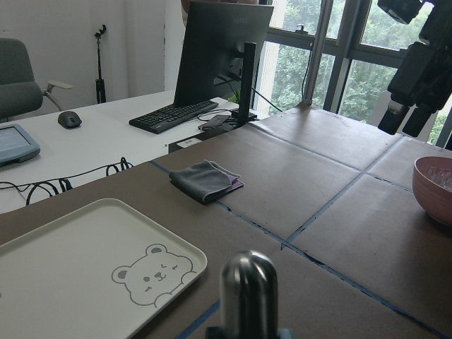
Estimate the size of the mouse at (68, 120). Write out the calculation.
True size ≈ 7.0 cm
Edges: (63, 126), (76, 113)
Apparent size = √((76 − 63)² + (126 − 113)²) = 18 px
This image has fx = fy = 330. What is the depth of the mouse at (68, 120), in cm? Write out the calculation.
Distance = focal length × true size ÷ apparent size = 330 × 7.0 ÷ 18 = 128.3 cm
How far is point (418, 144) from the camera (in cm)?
109.1
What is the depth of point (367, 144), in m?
1.049
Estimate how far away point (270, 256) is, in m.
0.562
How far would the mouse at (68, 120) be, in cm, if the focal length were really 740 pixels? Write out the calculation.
Distance = focal length × true size ÷ apparent size = 740 × 7.0 ÷ 18 = 287.8 cm
